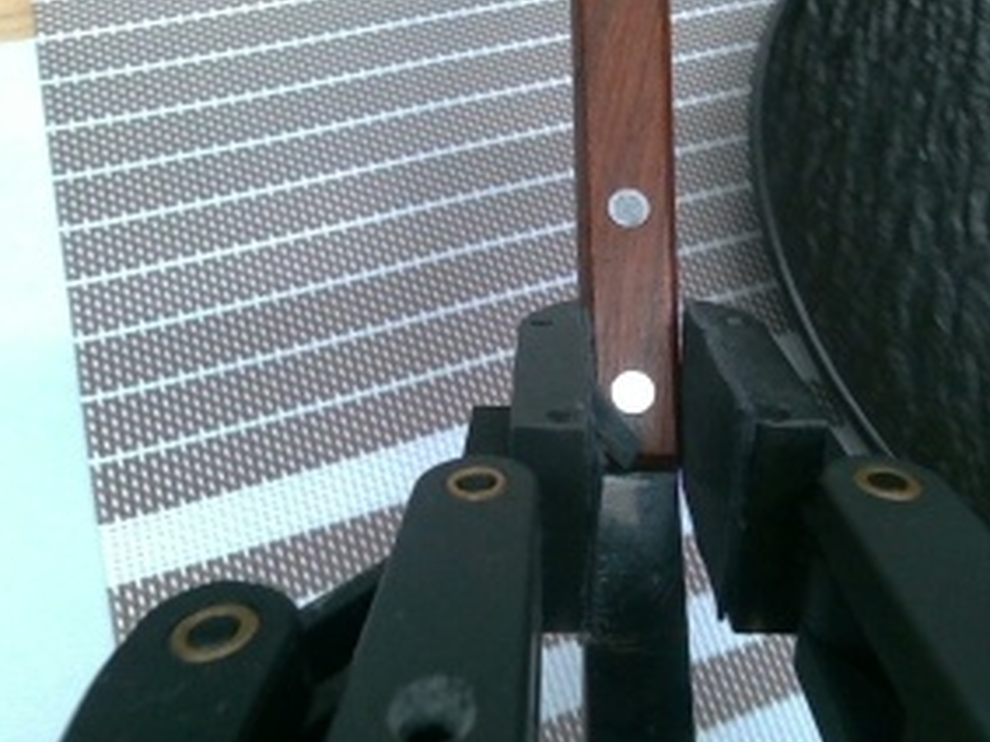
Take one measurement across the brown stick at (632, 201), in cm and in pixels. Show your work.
True size ≈ 1.2 cm
Edges: (580, 203), (674, 201)
Size in the image = √((674 − 580)² + (203 − 201)²) = 94 px
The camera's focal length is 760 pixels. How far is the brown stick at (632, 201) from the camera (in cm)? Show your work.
Distance from the camera = focal length × true size ÷ size in the image = 760 × 1.2 ÷ 94 = 9.7 cm
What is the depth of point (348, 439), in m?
0.148
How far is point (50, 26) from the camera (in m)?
0.172
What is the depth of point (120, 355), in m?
0.148
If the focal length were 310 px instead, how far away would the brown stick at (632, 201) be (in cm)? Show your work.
Distance from the camera = focal length × true size ÷ size in the image = 310 × 1.2 ÷ 94 = 4.0 cm
